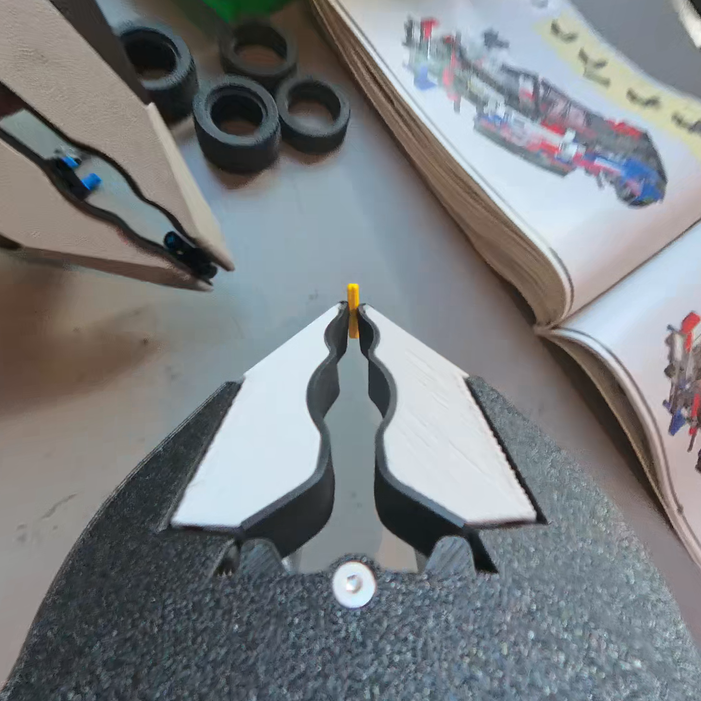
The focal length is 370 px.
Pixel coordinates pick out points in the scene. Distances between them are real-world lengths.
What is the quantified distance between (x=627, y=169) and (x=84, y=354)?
0.303m

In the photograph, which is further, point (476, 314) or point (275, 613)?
point (476, 314)

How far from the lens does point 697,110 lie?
0.239 metres

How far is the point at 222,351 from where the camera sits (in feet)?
0.607

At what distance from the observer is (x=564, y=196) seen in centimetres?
19.8

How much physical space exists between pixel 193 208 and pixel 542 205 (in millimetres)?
170

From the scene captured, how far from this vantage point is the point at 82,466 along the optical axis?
0.165 m

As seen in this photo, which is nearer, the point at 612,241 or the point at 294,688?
the point at 294,688

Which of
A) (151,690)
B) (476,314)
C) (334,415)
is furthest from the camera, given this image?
(476,314)

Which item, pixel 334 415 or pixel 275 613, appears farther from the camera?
pixel 334 415

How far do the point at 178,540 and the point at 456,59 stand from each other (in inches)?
11.00

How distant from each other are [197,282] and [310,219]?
0.262ft

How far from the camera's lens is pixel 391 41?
0.213 m

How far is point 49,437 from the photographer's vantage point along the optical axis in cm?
16.5

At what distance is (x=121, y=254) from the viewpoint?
133mm

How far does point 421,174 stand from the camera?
0.227m

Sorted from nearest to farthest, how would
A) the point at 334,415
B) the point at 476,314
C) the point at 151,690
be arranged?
the point at 151,690 → the point at 334,415 → the point at 476,314

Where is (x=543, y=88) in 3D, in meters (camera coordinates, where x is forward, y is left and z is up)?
(0.233, -0.123, 0.168)

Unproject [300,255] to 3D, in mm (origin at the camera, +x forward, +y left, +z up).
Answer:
(202, 27, 52)

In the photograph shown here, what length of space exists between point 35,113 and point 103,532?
0.392 feet

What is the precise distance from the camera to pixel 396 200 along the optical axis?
0.220 meters

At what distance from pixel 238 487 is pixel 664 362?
8.73 inches

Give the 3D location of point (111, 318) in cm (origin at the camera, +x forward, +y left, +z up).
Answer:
(17.8, 11.3, 1.5)
